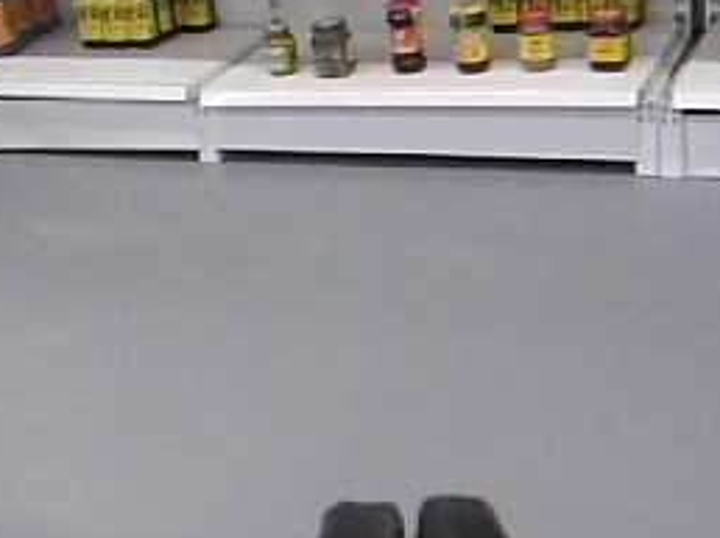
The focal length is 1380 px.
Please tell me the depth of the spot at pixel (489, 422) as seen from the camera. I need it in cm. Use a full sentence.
The distance between the lens and the spot at pixel (489, 422) is 181.6 cm.
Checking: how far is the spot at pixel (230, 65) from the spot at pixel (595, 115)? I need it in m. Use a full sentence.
As the crow flies, the spot at pixel (230, 65) to the spot at pixel (595, 115) is 0.808 m.
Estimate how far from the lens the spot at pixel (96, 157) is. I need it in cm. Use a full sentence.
The camera sees the spot at pixel (96, 157) at a depth of 290.2 cm.
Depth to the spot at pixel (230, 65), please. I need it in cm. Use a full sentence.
Relative to the camera, the spot at pixel (230, 65) sits at a depth of 283.9 cm.
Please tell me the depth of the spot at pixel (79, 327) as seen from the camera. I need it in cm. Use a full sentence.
The estimated depth of the spot at pixel (79, 327) from the camera is 221.6 cm.
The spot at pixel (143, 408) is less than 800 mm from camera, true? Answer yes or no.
No
